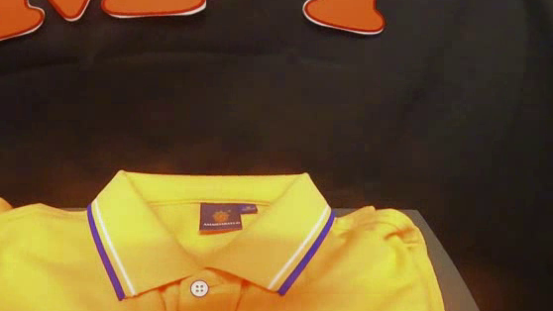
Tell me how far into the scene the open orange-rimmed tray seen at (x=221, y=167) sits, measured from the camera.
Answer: can't see any open orange-rimmed tray
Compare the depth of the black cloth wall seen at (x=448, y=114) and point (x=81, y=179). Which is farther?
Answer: the black cloth wall seen at (x=448, y=114)
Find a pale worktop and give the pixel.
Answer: can't see any pale worktop
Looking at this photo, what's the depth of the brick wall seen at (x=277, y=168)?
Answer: can't see any brick wall
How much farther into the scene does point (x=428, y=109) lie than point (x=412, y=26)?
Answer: 0.101m
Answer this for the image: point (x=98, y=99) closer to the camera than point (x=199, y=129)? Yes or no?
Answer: yes
